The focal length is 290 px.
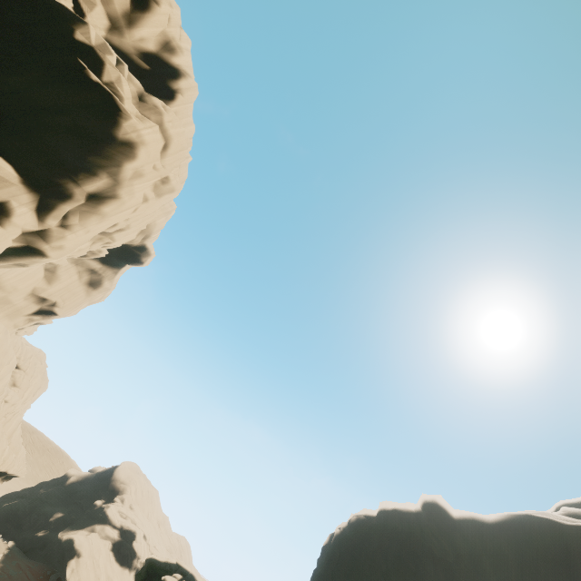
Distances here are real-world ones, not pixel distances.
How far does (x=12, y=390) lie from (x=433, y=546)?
157 feet

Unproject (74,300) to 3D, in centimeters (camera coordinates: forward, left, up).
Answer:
(3872, 2874, -139)

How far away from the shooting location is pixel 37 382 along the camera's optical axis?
137ft

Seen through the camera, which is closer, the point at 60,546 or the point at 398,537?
the point at 398,537

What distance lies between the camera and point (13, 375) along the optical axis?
3859 centimetres

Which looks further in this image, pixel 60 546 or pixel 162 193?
pixel 60 546

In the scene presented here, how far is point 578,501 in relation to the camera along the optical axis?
3241 centimetres

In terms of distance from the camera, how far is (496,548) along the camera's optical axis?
20.6 m

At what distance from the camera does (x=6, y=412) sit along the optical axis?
34.6m

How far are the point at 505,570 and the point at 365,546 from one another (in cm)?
1086

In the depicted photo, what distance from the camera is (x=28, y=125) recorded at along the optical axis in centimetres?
1928

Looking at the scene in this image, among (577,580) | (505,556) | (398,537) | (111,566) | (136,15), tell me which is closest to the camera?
(577,580)

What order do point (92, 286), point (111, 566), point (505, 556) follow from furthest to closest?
point (111, 566) → point (92, 286) → point (505, 556)

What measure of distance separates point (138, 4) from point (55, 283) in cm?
2966

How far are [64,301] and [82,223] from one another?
17.7 metres

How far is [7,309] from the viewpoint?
107 feet

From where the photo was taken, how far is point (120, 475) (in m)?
71.8

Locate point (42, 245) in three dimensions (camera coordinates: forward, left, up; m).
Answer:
(24.55, 20.98, 3.80)

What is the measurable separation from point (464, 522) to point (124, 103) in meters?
40.7

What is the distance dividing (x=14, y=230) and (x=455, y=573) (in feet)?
138

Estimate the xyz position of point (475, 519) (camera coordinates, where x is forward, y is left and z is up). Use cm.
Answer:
(2241, -1425, -1768)

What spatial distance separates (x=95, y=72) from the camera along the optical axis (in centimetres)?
1909

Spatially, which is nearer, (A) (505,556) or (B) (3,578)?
(A) (505,556)
